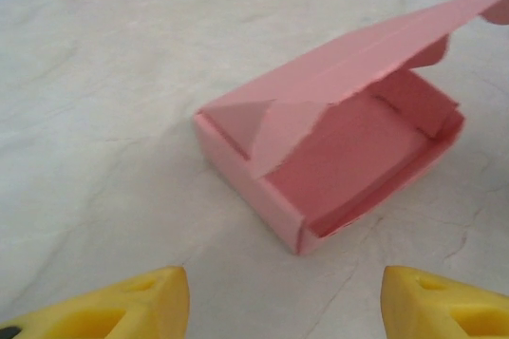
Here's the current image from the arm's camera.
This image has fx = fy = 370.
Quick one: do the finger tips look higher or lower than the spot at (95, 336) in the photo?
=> higher
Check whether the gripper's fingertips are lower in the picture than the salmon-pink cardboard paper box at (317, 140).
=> yes
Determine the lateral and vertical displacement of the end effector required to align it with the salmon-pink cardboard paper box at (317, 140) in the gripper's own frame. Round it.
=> 3 centimeters to the right, 5 centimeters down
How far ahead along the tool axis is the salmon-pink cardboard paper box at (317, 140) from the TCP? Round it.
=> about 19 centimeters
